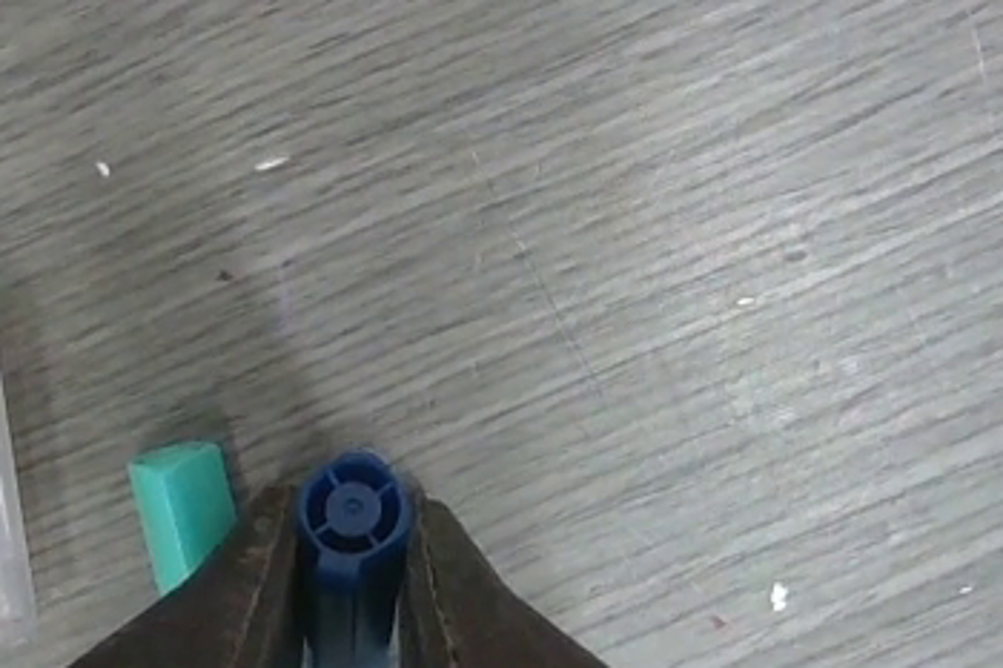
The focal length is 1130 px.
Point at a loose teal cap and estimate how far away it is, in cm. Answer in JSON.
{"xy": [179, 508], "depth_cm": 14.2}
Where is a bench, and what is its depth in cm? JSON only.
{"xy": [735, 127], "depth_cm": 14.4}
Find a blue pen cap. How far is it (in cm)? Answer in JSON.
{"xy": [356, 563], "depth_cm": 12.9}
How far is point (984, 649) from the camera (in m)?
0.157
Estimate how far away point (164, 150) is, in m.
0.144
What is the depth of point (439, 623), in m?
0.097
